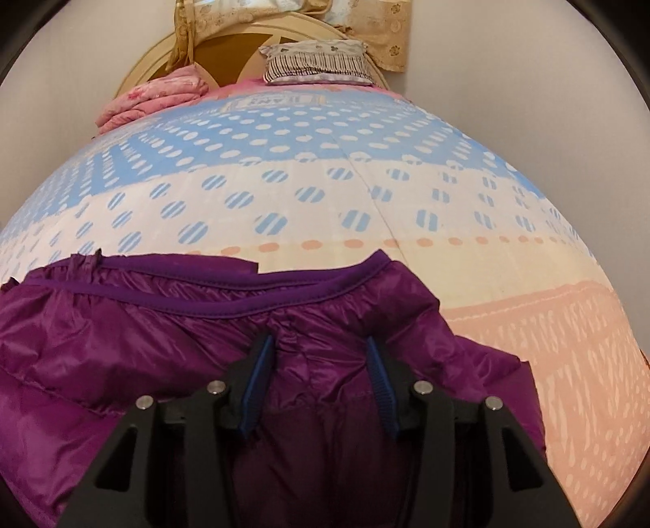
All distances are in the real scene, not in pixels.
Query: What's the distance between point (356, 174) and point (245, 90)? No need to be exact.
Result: about 96 cm
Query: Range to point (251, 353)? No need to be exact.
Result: about 9 cm
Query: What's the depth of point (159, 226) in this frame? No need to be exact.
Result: about 21 cm
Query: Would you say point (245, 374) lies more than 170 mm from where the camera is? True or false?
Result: false
